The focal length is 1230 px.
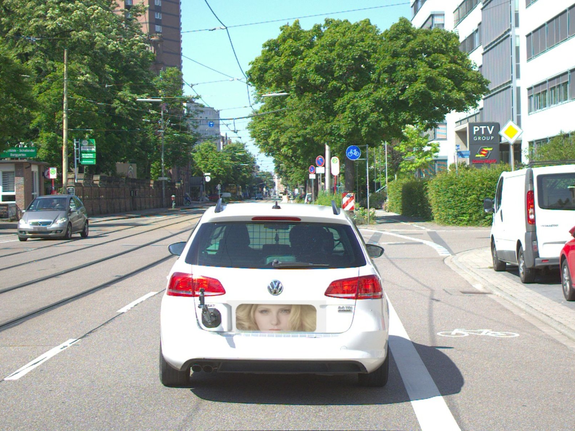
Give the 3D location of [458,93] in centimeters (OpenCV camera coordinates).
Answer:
(718, -509, 5172)

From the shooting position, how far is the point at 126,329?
13.4 metres

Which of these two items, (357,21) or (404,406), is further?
(357,21)

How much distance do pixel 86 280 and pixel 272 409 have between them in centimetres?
1268

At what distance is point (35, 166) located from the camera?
70647mm

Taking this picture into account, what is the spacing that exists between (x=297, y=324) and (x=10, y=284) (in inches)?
504

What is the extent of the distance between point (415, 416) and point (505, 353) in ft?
11.2

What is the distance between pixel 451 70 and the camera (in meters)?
52.8

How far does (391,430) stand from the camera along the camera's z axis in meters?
7.91

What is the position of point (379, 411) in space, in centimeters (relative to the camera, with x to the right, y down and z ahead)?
(64, 135, 855)

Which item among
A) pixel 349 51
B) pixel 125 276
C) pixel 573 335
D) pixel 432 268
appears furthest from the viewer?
pixel 349 51

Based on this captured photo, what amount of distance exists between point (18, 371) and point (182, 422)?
2.72 metres

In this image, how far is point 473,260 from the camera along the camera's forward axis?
2599cm

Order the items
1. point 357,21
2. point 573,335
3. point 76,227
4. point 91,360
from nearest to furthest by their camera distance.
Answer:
point 91,360 → point 573,335 → point 76,227 → point 357,21

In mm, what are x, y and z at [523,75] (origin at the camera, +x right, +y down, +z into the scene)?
(14216, -8352, 74042)

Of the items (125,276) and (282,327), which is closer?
(282,327)

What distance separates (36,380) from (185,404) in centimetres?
161

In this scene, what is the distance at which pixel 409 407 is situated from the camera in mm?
8816

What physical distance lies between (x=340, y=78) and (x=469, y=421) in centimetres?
4421

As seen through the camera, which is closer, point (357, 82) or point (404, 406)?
point (404, 406)

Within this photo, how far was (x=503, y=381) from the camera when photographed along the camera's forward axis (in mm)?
10052

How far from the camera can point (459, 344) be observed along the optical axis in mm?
12372

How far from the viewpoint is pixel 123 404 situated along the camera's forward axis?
8.72 m
